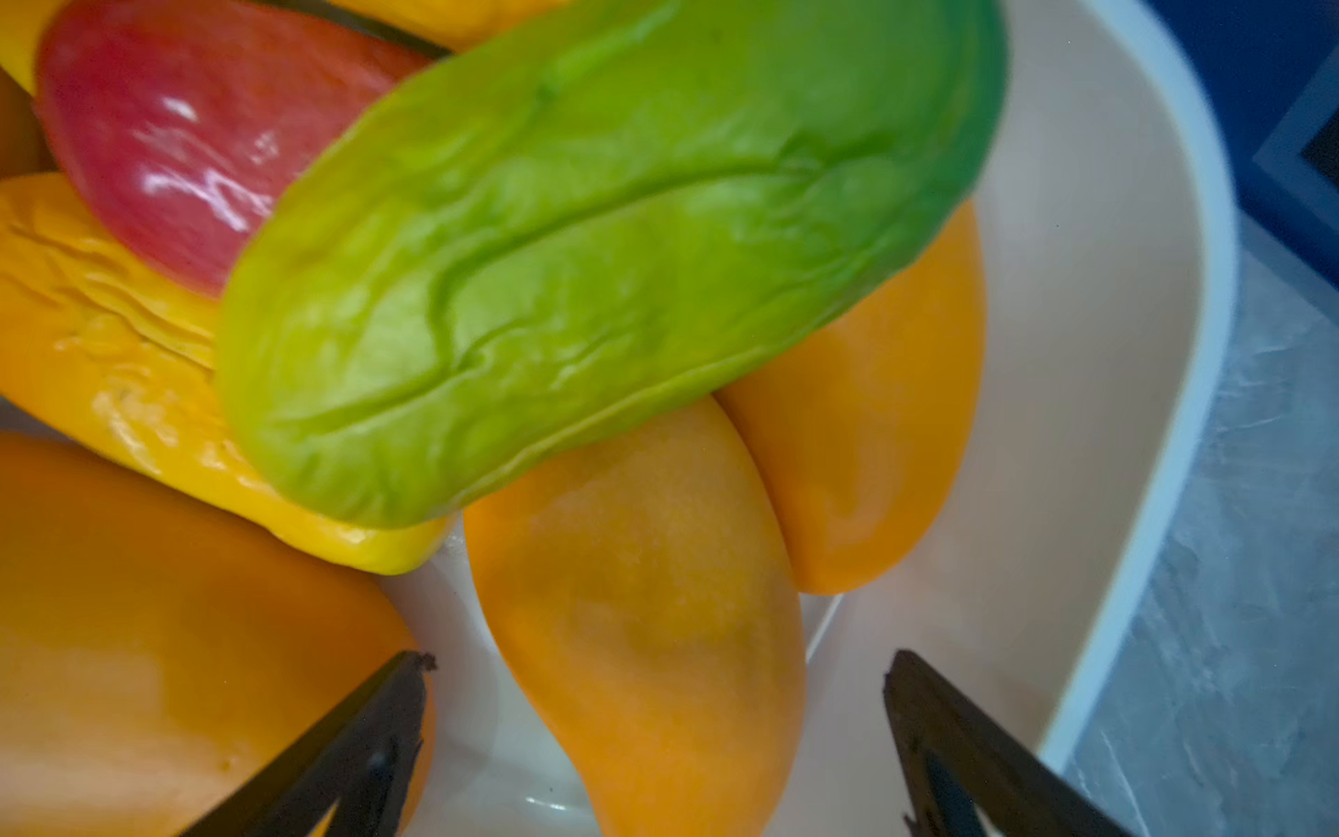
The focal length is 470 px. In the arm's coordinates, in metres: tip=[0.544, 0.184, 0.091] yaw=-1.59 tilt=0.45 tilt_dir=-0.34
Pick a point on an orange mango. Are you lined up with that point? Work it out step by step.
Orange mango: pixel (637, 616)
Where the gripper would land: (654, 663)
Offset right in the picture ≈ -0.003 m
Offset up in the picture ≈ 0.009 m
Picture right, in the arm's axes = (cos(yaw), sin(yaw)) = (cos(-1.59), sin(-1.59)) = (-0.019, -1.000)
Picture up, in the arm's axes = (-sin(yaw), cos(yaw)) = (1.000, -0.019)
Move = offset right * picture right + offset up * picture up = -0.003 * (-0.019, -1.000) + 0.009 * (1.000, -0.019) = (0.009, 0.003) m
New position = tip + move = (0.544, 0.184) + (0.009, 0.003) = (0.553, 0.187) m
Distance to move = sqrt(0.009^2 + 0.003^2) = 0.009 m
Lined up (within 0.02 m)? 0.009 < 0.02, so yes
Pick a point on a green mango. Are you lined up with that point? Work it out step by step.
Green mango: pixel (579, 253)
Where the gripper would land: (654, 663)
Offset right in the picture ≈ -0.015 m
Offset up in the picture ≈ 0.069 m
Picture right, in the arm's axes = (cos(yaw), sin(yaw)) = (cos(-1.59), sin(-1.59)) = (-0.019, -1.000)
Picture up, in the arm's axes = (-sin(yaw), cos(yaw)) = (1.000, -0.019)
Move = offset right * picture right + offset up * picture up = -0.015 * (-0.019, -1.000) + 0.069 * (1.000, -0.019) = (0.069, 0.014) m
New position = tip + move = (0.544, 0.184) + (0.069, 0.014) = (0.613, 0.198) m
Distance to move = sqrt(0.069^2 + 0.014^2) = 0.070 m
Lined up (within 0.02 m)? 0.070 >= 0.02, so no
